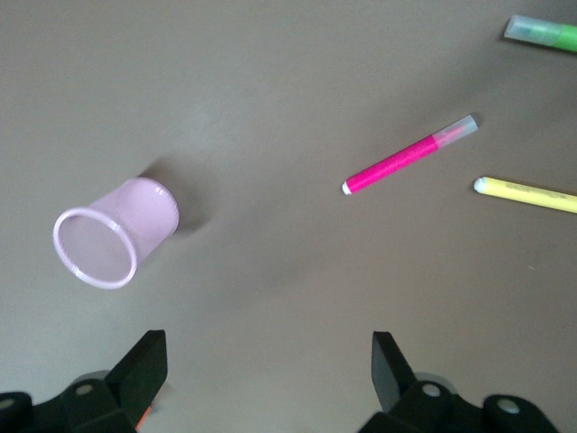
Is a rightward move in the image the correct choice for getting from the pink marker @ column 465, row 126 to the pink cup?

no

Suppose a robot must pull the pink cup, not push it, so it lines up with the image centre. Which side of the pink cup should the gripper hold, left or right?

right

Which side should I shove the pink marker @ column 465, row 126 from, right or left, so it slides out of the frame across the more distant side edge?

right

